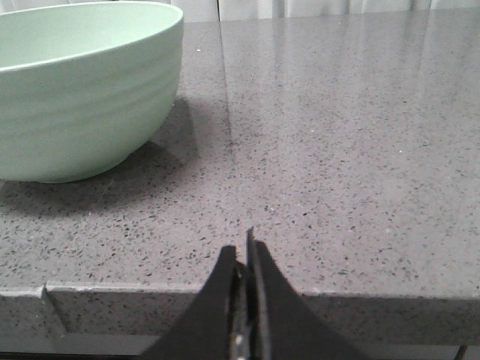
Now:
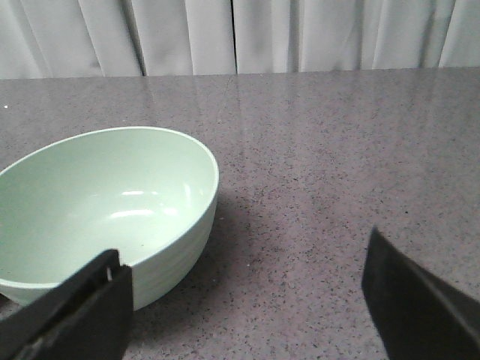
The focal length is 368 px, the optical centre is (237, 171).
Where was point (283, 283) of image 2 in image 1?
[264, 159]
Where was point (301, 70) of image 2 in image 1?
[287, 16]
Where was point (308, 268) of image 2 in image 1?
[293, 147]
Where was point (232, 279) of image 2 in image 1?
[203, 158]
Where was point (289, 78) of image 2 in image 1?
[275, 21]
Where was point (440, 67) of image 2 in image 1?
[432, 9]
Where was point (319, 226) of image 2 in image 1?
[307, 116]
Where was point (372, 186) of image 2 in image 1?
[365, 86]
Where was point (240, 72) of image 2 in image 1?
[223, 19]
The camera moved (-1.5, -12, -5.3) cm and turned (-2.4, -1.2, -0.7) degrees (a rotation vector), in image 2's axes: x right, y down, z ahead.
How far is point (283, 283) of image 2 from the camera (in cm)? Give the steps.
In image 1: (264, 159)
Lens distortion: small
Without the rotation = (264, 159) rotated by (2.4, 1.2, 0.7) degrees = (272, 144)
Shift in y = 144 - 283 = -139 px
Pixels from centre = 144 - 171 = -27 px
Depth = (focal length · move down - pixels from centre · move ahead) / shift = (368 · (-12) - (-27) · (-5.3)) / (-139) = (-4416 - 143.1) / (-139) = -4559.1 / (-139) = 32.8 cm
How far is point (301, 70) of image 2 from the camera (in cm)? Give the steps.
In image 1: (287, 16)
Lens distortion: small
Without the rotation = (287, 16) rotated by (2.4, 1.2, 0.7) degrees = (298, -2)
Shift in y = -2 - 70 = -72 px
Pixels from centre = -2 - 171 = -173 px
Depth = (focal length · move down - pixels from centre · move ahead) / shift = (368 · (-12) - (-173) · (-5.3)) / (-72) = (-4416 - 916.9) / (-72) = -5332.9 / (-72) = 74.1 cm
